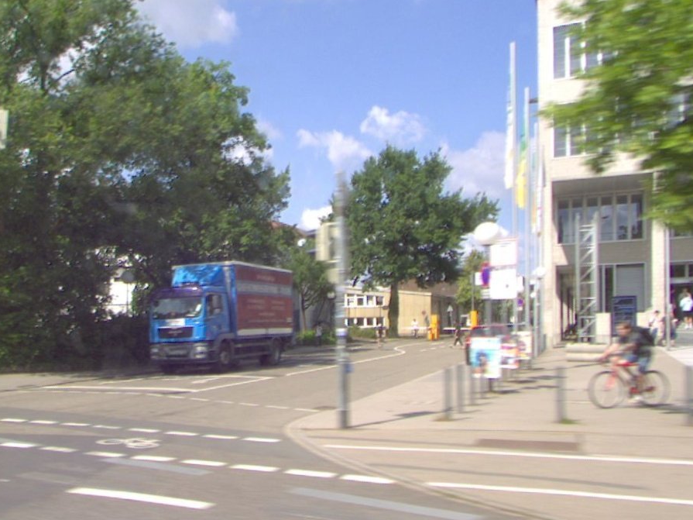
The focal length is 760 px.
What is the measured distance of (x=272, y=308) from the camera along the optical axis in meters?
30.8

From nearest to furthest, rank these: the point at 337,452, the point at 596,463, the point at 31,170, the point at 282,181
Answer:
1. the point at 596,463
2. the point at 337,452
3. the point at 31,170
4. the point at 282,181

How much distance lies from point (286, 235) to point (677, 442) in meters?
41.6

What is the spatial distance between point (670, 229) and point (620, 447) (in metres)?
2.96

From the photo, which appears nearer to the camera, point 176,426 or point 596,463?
point 596,463

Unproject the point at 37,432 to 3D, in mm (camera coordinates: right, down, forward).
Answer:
(-4578, 2463, 10610)

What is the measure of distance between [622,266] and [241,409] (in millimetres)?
39982

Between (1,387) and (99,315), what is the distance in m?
8.70

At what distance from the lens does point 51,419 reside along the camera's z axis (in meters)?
12.3

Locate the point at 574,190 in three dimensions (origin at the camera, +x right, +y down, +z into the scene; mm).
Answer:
(13770, -3993, 51592)

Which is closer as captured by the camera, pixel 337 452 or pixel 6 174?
pixel 337 452

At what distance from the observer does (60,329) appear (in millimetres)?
26570

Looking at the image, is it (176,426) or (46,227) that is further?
(46,227)

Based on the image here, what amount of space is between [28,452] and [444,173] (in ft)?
231

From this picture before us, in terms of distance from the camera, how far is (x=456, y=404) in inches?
623

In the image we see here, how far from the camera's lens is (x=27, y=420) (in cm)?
1219

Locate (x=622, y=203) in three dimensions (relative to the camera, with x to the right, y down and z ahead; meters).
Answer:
(16.29, -3.11, 50.77)

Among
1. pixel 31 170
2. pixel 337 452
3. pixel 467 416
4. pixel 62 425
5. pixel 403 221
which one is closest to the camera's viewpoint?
pixel 337 452

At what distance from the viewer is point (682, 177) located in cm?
1173

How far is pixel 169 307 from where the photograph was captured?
2712 centimetres

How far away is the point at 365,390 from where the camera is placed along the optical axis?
66.6 ft

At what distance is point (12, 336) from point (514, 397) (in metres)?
17.1

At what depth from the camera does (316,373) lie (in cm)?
2539
